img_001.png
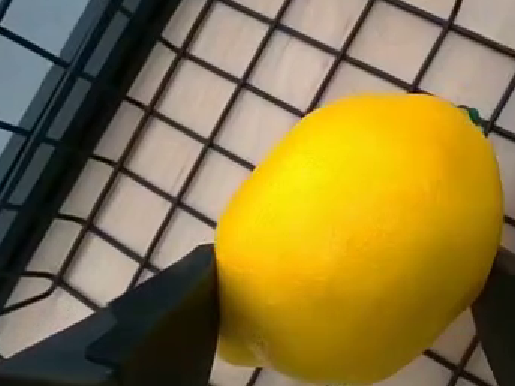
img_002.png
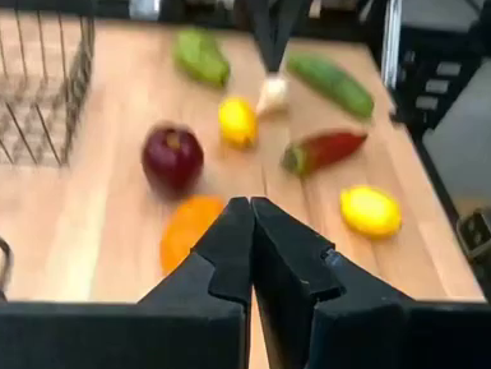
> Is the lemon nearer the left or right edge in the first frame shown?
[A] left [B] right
B
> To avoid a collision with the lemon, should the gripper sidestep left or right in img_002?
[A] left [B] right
A
